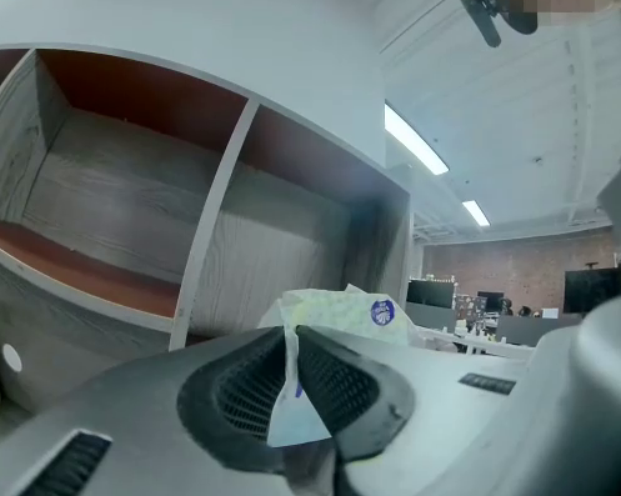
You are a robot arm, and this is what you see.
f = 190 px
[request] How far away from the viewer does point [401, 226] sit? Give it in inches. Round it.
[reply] 11
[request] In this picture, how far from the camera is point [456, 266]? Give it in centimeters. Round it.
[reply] 414
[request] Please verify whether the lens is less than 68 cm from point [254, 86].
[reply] Yep
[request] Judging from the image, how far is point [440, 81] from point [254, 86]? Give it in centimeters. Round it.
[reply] 169
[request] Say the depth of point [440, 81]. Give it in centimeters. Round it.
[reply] 102
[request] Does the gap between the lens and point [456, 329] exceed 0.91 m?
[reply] Yep
